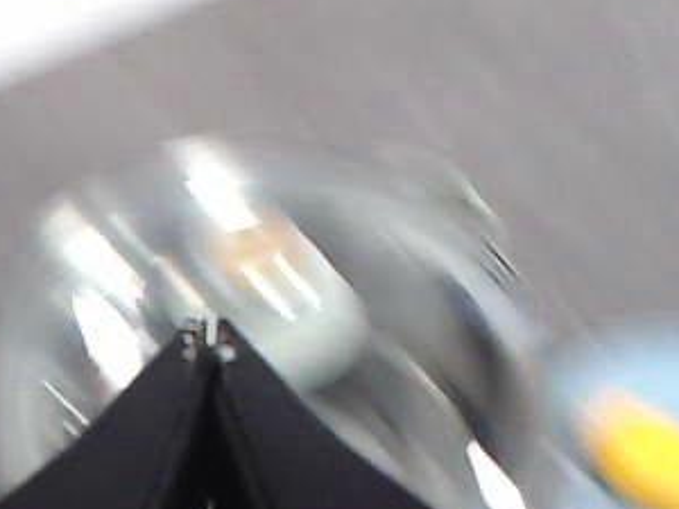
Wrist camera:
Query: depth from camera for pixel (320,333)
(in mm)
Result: 415 mm.
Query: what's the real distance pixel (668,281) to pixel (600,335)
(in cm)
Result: 6.4 cm.
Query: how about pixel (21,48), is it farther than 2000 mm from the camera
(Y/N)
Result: N.
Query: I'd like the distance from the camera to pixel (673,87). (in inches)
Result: 31.2 in.
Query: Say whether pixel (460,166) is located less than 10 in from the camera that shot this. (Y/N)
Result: N.
